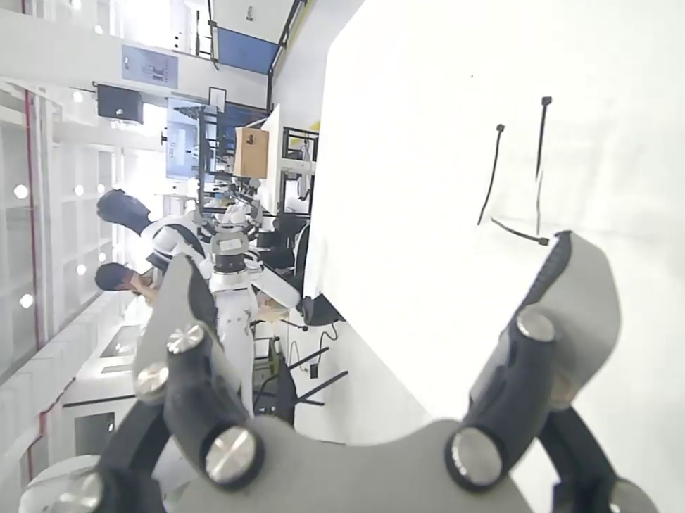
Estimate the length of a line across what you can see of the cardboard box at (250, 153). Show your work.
Actual size: about 28.9 cm
Opposite edges: (249, 176), (253, 127)
Apparent size = sqrt((253 - 249)^2 + (176 - 127)^2) = 49 px
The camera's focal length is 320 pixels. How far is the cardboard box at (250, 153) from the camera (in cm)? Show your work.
Depth = focal length * actual size / apparent size = 320 * 28.9 / 49 = 188.7 cm
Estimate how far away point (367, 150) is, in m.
0.537
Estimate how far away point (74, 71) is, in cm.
430.7
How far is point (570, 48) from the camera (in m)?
0.226
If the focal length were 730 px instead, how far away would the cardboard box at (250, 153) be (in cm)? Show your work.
Depth = focal length * actual size / apparent size = 730 * 28.9 / 49 = 430.6 cm
